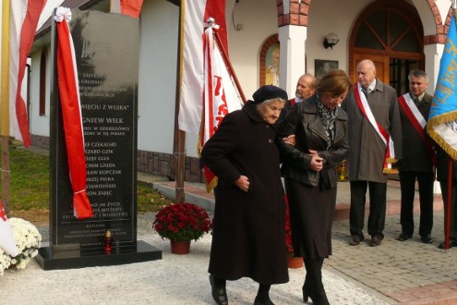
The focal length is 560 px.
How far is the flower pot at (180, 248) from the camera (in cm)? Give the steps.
Edge pixels: (170, 247), (190, 247)
True size ≈ 21.4 cm
Size in pixels = 190 - 170 = 20 px
Depth = focal length × true size / size in pixels = 560 × 21.4 / 20 = 599.2 cm
